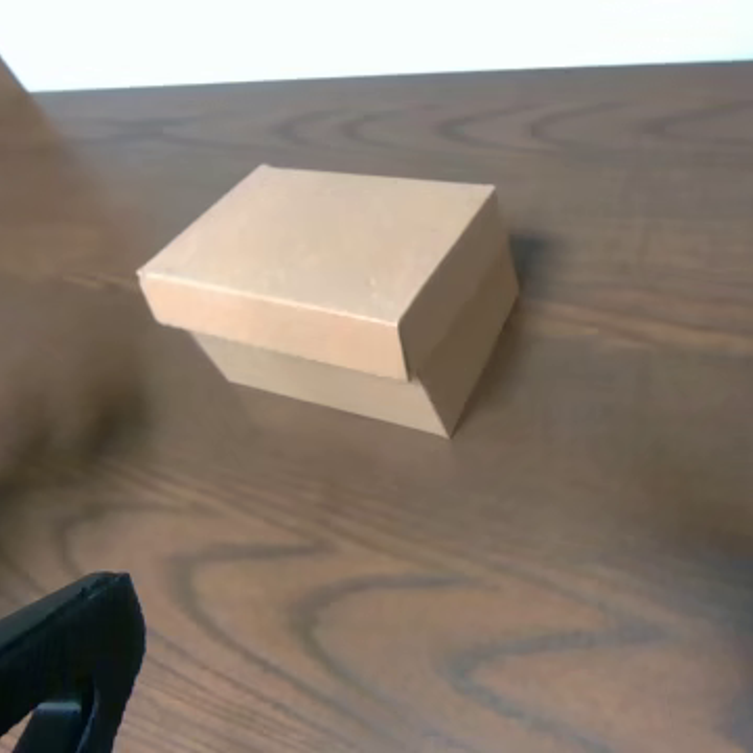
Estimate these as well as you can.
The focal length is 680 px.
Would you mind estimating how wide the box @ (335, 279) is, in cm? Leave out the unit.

16.0

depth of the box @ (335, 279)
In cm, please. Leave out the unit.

38.7

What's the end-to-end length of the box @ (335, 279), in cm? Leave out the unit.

22.4

